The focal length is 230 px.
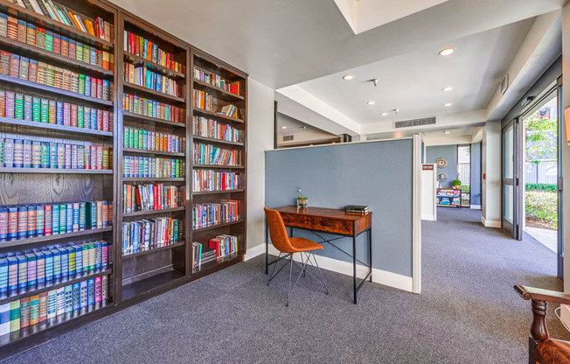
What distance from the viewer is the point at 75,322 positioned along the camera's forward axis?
1716 mm

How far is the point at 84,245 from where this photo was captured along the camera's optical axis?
6.13 feet

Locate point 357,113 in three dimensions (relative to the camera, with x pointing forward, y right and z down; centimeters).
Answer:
(605, 194, -182)

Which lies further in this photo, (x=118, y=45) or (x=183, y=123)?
(x=183, y=123)

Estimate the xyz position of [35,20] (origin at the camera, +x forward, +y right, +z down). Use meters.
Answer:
(1.61, -1.76, -1.14)

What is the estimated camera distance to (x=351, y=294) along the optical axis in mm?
2254

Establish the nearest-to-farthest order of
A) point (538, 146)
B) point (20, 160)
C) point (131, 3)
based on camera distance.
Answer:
point (20, 160)
point (131, 3)
point (538, 146)

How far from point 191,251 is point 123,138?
129 cm

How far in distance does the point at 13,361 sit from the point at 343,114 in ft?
20.9

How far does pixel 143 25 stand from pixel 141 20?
0.13 feet

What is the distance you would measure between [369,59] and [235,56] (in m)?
1.60

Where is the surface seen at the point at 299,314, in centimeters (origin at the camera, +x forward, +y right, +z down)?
(192, 12, 112)

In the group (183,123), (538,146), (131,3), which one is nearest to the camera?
(131,3)

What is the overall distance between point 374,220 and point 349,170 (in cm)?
63

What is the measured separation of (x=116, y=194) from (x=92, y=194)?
0.31m

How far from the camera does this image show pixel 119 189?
1.95m

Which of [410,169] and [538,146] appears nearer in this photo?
[410,169]

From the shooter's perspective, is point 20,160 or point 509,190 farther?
point 509,190

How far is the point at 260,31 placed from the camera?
7.29ft

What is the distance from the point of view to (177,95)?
2.45 metres

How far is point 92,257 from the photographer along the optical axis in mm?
1868

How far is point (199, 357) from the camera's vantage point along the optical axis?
1.46 m

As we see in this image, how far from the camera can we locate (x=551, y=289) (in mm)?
2383
